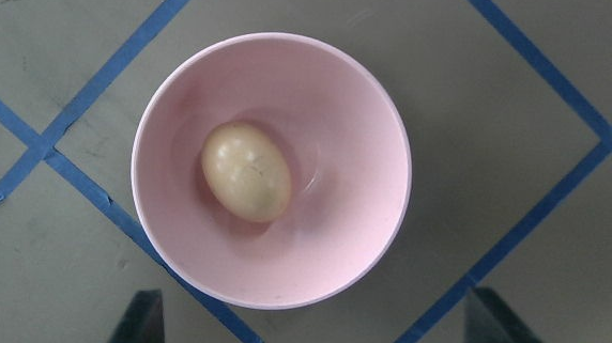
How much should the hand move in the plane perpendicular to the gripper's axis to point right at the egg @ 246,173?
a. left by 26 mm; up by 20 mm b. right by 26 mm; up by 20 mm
a.
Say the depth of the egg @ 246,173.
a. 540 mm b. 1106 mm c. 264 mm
c.
